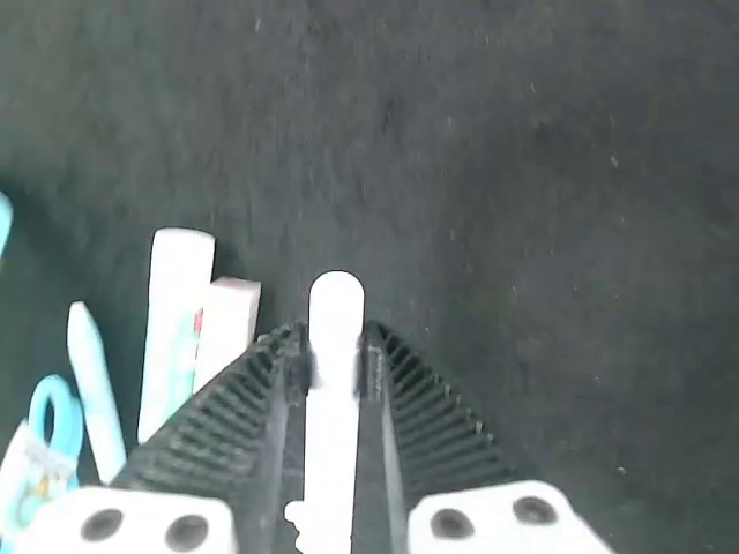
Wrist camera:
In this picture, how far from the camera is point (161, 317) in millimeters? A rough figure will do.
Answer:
184 mm.
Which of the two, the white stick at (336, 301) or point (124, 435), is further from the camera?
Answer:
Point (124, 435).
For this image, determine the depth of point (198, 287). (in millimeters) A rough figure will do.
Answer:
185 mm.
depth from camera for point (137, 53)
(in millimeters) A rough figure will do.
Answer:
174 mm.
